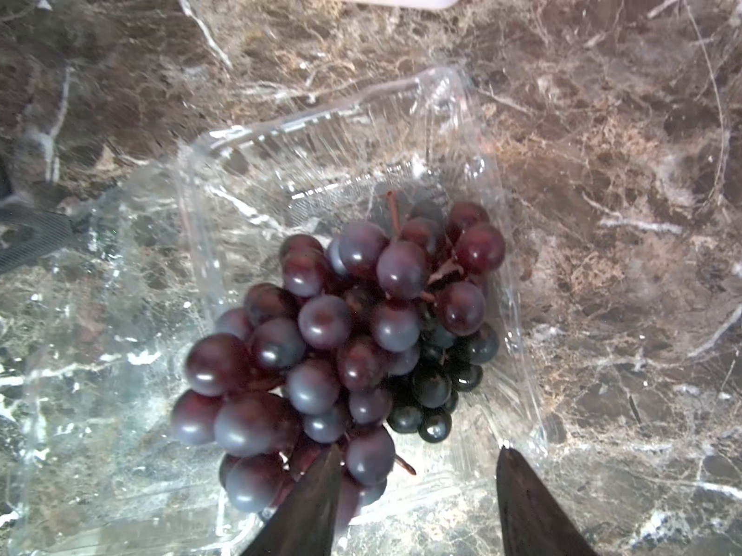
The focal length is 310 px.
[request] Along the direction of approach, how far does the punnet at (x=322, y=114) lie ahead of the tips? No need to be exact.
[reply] 16 cm.
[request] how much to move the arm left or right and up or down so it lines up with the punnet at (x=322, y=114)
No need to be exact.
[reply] Left 6 cm and up 9 cm.
